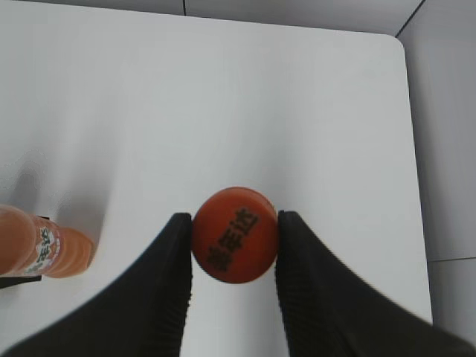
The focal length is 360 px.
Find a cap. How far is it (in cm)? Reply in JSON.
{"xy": [236, 234], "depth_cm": 11.3}
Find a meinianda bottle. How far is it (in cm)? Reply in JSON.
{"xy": [37, 249], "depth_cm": 30.6}
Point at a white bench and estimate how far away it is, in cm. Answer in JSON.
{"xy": [224, 97], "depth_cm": 55.1}
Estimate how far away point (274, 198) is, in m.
0.509
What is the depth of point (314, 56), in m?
0.584
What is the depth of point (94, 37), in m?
0.566
